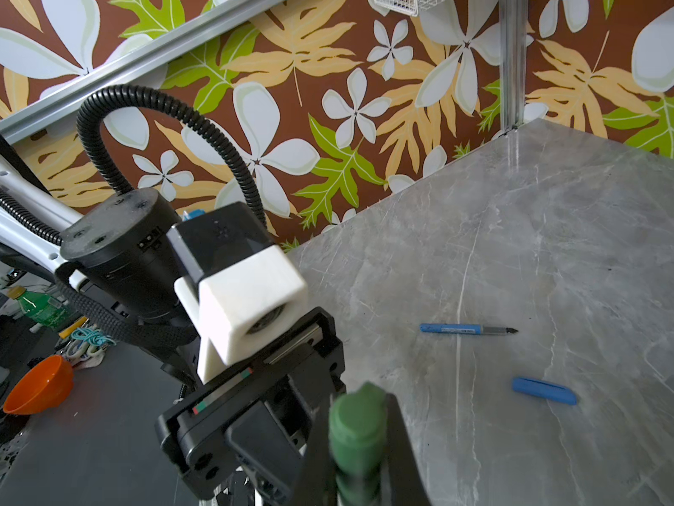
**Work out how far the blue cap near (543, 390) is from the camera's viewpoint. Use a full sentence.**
The picture puts the blue cap near (543, 390) at a depth of 0.30m.

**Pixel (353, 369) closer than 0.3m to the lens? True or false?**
False

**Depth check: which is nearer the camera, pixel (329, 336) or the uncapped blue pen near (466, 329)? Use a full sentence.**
Depth-wise, of pixel (329, 336) and the uncapped blue pen near (466, 329), the nearer is pixel (329, 336).

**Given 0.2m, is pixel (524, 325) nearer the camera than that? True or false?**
False

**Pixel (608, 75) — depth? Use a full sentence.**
From the look of it, pixel (608, 75) is 0.47m from the camera.

